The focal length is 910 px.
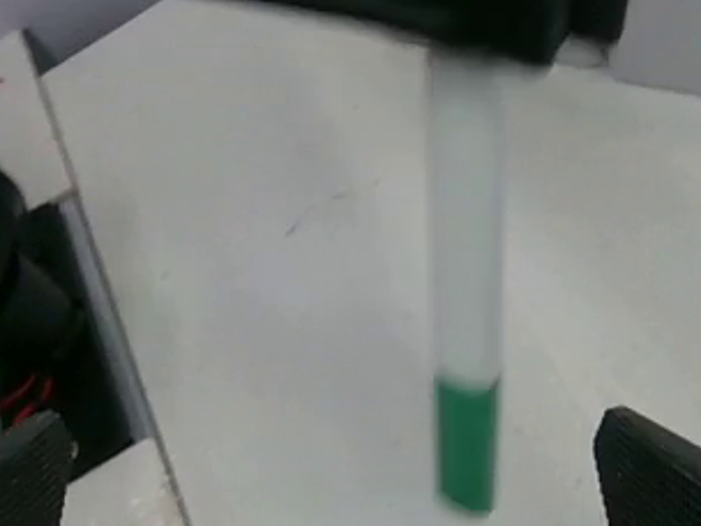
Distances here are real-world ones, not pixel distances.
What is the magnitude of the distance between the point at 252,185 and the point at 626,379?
10.02 inches

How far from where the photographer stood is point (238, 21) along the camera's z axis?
643 millimetres

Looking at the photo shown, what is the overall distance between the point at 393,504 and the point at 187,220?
0.756 ft

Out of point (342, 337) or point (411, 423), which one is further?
point (342, 337)

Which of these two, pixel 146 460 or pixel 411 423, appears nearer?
pixel 411 423

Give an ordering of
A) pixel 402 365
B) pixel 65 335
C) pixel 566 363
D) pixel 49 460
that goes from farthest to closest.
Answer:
1. pixel 65 335
2. pixel 402 365
3. pixel 566 363
4. pixel 49 460

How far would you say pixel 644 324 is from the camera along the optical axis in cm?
42.4

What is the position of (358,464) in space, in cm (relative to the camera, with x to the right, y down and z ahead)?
(0.4, 9.7, 43.4)

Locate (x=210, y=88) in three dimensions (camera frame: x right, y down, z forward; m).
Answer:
(-0.094, -0.117, 0.616)

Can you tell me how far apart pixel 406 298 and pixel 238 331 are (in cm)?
9.7

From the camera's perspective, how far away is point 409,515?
412 mm

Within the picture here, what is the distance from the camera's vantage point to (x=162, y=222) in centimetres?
56.5

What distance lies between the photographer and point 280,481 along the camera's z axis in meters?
0.44

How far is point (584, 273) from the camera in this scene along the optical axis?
44.8cm

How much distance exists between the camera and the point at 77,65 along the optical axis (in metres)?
0.68

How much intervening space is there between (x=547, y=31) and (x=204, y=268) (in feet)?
1.40

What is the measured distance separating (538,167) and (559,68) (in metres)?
0.07

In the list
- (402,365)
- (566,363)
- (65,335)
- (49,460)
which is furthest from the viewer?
(65,335)

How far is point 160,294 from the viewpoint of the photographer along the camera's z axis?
53.5cm

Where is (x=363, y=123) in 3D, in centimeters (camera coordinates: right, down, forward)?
(0.7, -8.4, 55.2)

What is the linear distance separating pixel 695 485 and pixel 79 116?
602mm

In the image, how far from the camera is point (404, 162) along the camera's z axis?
525 mm
